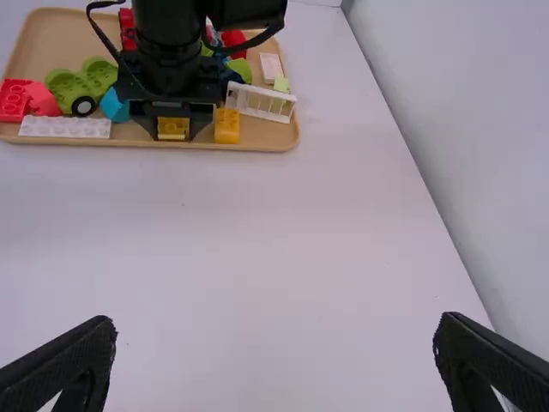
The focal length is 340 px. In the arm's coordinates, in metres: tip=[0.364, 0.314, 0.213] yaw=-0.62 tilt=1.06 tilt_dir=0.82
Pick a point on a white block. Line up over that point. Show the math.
White block: at (63, 127)
Where the gripper would land: (215, 401)
Gap right in the image ≈ -0.206 m
Gap up in the image ≈ 0.277 m
Image right, in the arm's axes = (cos(yaw), sin(yaw)) = (cos(-0.62), sin(-0.62)) = (0.814, -0.581)
Image up, in the arm's axes = (-sin(yaw), cos(yaw)) = (0.581, 0.814)
Move = gap right × image right + gap up × image up = -0.206 × (0.814, -0.581) + 0.277 × (0.581, 0.814) = (-0.007, 0.345) m
New position = tip + move = (0.364, 0.314) + (-0.007, 0.345) = (0.357, 0.659) m
Distance to move = √((-0.007)² + 0.345²) = 0.345 m
Lined up before the move (within 0.02 m)? 0.345 ≥ 0.02, so no
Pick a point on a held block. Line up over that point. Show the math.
Held block: at (174, 129)
Where the gripper would land: (215, 401)
Gap right in the image ≈ -0.080 m
Gap up in the image ≈ 0.289 m
Image right, in the arm's axes = (cos(yaw), sin(yaw)) = (cos(-0.62), sin(-0.62)) = (0.814, -0.581)
Image up, in the arm's axes = (-sin(yaw), cos(yaw)) = (0.581, 0.814)
Move = gap right × image right + gap up × image up = -0.080 × (0.814, -0.581) + 0.289 × (0.581, 0.814) = (0.103, 0.282) m
New position = tip + move = (0.364, 0.314) + (0.103, 0.282) = (0.467, 0.596) m
Distance to move = √(0.103² + 0.282²) = 0.300 m
Lined up before the move (within 0.02 m)? 0.300 ≥ 0.02, so no
